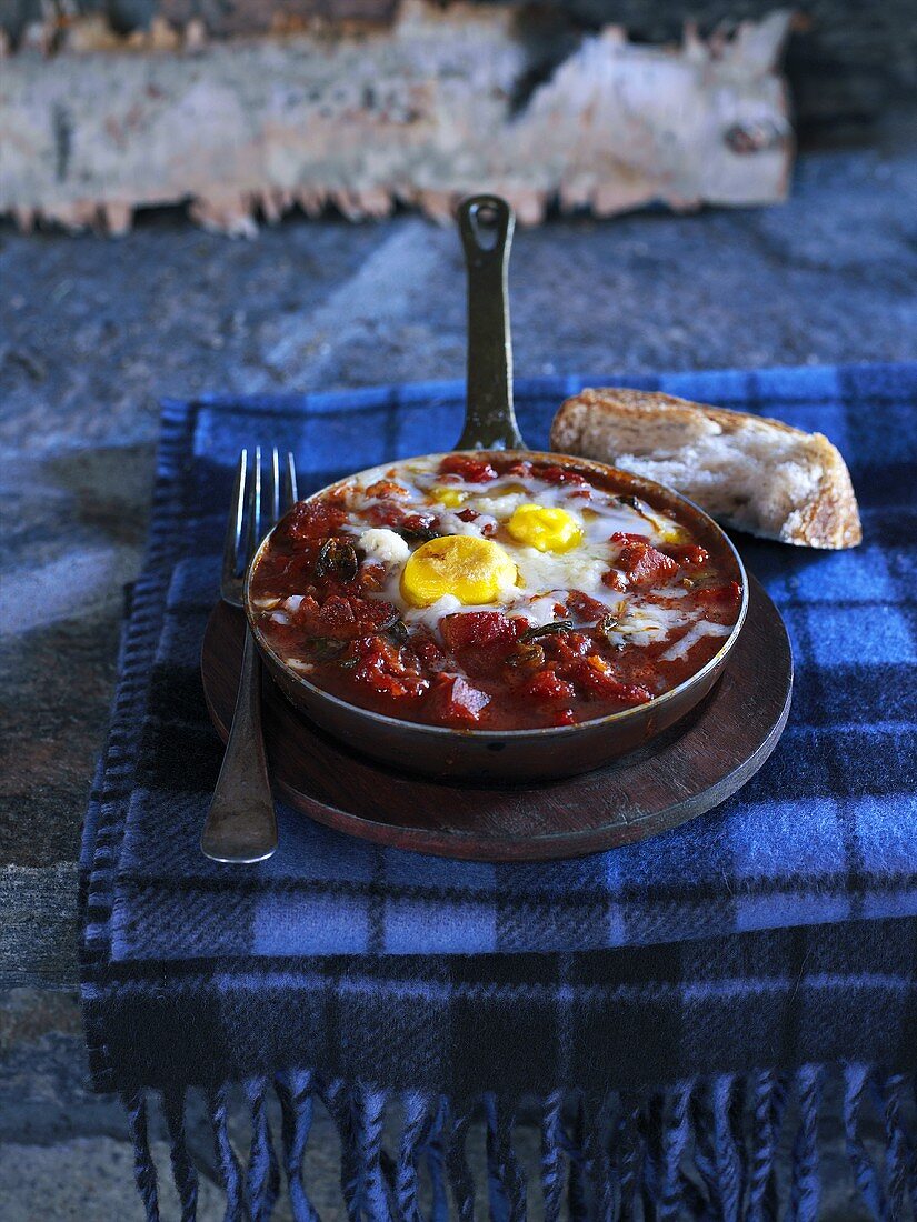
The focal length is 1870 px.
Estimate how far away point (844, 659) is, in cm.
70.1
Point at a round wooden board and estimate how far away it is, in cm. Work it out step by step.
Position in the image: (525, 808)
Endpoints: (221, 734), (769, 754)
Apparent size = sqrt((769 - 221)^2 + (754 - 734)^2) = 548 px
True size: about 17.8 cm
Depth = focal length * true size / apparent size = 1870 * 17.8 / 548 = 60.7 cm
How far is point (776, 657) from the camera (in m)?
0.664
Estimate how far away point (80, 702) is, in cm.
73.4
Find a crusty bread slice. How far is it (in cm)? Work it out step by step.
Position in the image: (720, 462)
Endpoints: (561, 406), (857, 511)
Apparent size = sqrt((857 - 561)^2 + (511 - 406)^2) = 314 px
True size: about 13.0 cm
Depth = focal length * true size / apparent size = 1870 * 13.0 / 314 = 77.4 cm
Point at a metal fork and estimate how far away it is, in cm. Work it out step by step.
Position in the image: (245, 743)
Endpoints: (237, 860), (259, 447)
Apparent size = sqrt((259 - 237)^2 + (860 - 447)^2) = 414 px
True size: about 13.6 cm
Depth = focal length * true size / apparent size = 1870 * 13.6 / 414 = 61.4 cm
